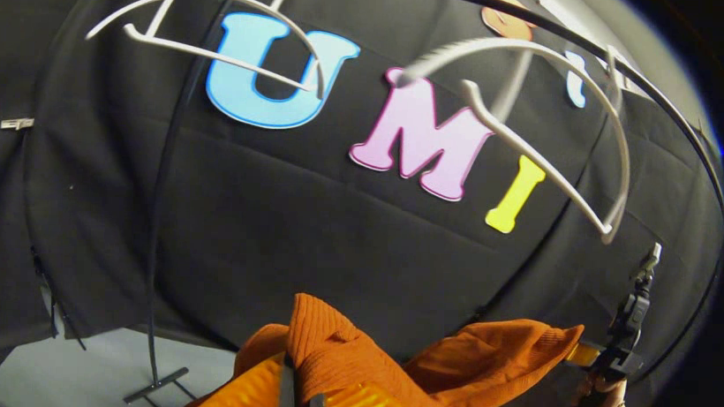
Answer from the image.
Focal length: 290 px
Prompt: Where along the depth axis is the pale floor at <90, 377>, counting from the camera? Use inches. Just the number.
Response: 16.7

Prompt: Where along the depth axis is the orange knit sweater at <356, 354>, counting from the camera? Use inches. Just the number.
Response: 4.4

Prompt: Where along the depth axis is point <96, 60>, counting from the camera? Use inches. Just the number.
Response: 15.7

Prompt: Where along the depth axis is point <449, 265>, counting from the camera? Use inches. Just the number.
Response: 33.9

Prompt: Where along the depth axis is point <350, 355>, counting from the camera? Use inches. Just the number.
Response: 4.3

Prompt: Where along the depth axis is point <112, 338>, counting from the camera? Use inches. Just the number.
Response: 24.9

